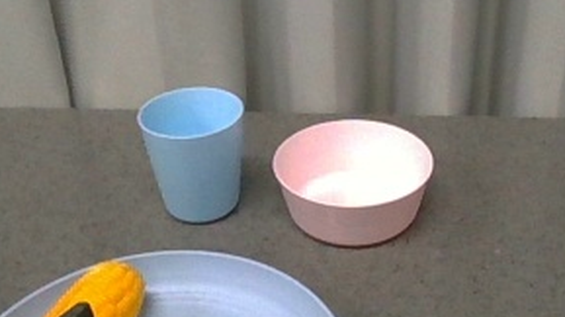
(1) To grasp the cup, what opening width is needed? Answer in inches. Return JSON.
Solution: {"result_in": 2.6}
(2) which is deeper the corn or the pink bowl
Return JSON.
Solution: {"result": "pink bowl"}
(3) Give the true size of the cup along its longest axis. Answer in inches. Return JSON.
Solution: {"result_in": 4.1}
